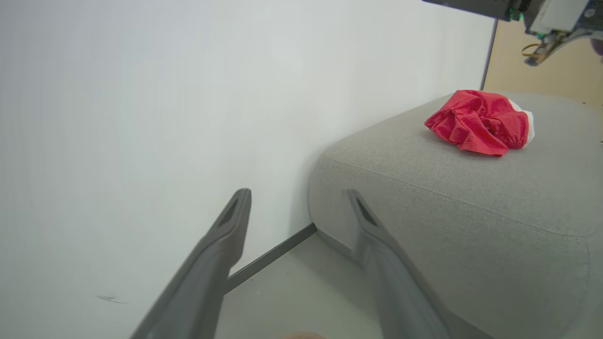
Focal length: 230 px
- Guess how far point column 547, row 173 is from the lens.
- 14.2 inches
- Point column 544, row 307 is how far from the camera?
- 11.6 inches
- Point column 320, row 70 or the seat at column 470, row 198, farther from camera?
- point column 320, row 70
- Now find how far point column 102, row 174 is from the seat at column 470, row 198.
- 23.2 inches
